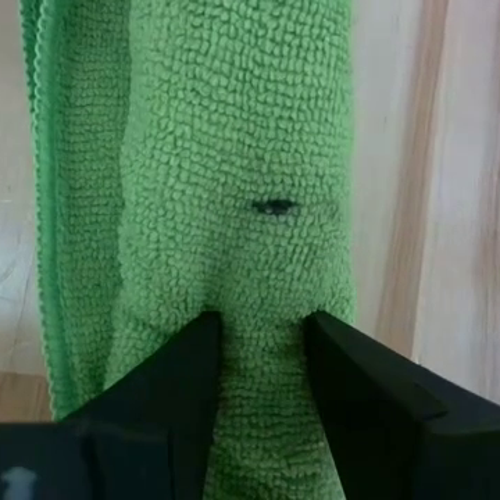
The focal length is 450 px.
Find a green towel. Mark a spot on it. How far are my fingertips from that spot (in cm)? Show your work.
Where the fingertips would meet: at (258, 333), depth ~ 11.0 cm
Green towel: at (192, 89), depth ~ 9.7 cm
Forward = object depth - fingertip depth = 9.7 - 11.0 = -1.3 cm
Right of the fingertips ~ -1.5 cm
Down from the fingertips ~ -5.5 cm
Total distance = sqrt(forward**2 + right**2 + down**2) = sqrt((-1.3)**2 + (-1.5)**2 + (-5.5)**2) = 5.8 cm
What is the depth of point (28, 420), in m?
0.107
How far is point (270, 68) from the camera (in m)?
0.096
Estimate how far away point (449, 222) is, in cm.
11.6
